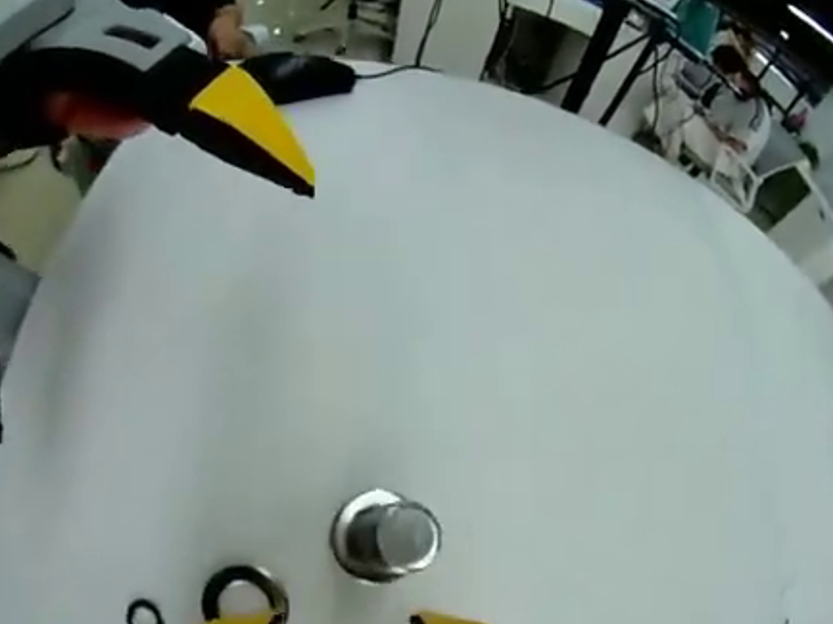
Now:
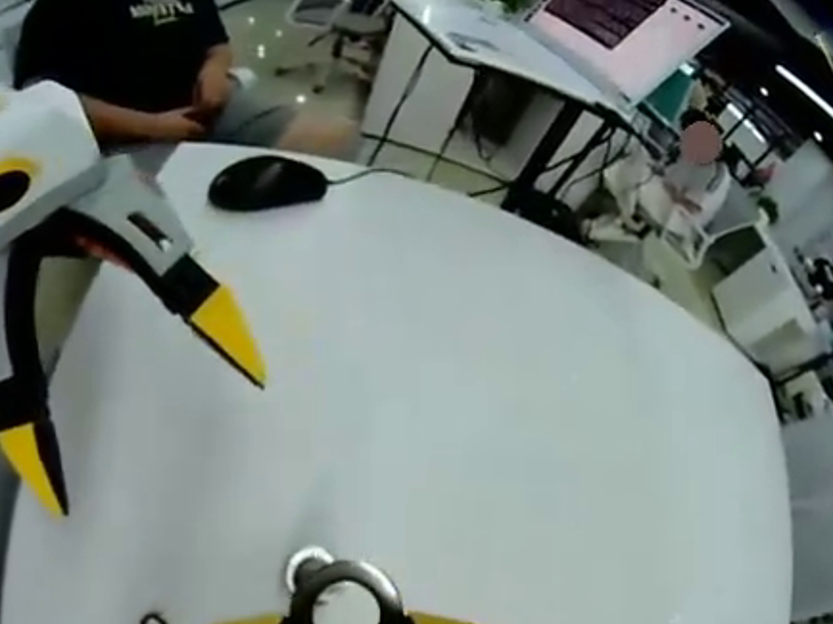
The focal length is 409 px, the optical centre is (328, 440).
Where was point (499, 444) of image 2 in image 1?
[611, 350]
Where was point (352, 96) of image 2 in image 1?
[375, 55]
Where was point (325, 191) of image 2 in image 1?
[355, 84]
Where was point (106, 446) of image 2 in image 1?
[89, 374]
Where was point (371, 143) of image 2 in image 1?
hidden
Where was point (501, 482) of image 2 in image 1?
[620, 400]
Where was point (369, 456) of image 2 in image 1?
[448, 360]
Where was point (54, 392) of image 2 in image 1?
[35, 322]
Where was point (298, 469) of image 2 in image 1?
[348, 381]
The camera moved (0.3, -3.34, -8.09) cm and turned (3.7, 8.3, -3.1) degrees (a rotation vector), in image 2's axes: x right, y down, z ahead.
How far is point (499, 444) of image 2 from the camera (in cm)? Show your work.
In image 1: (611, 350)
Lens distortion: too large to triangulate
Depth by eye ~ 29.4 cm
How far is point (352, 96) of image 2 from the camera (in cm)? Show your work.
In image 1: (375, 55)
Lens distortion: too large to triangulate
Depth by eye ~ 165.9 cm
